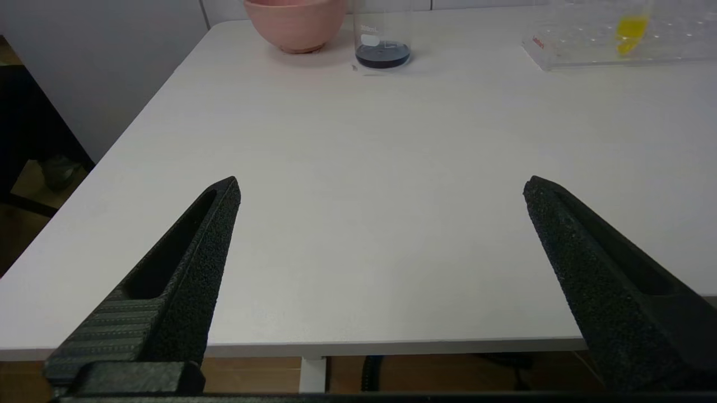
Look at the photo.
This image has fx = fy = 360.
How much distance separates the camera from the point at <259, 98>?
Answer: 42.9 cm
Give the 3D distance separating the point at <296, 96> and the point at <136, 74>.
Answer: 49.8 cm
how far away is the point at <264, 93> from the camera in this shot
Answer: 43.7 cm
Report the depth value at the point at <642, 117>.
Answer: 35.8 cm
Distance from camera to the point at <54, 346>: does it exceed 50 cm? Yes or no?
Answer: No
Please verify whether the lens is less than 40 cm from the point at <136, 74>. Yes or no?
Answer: No
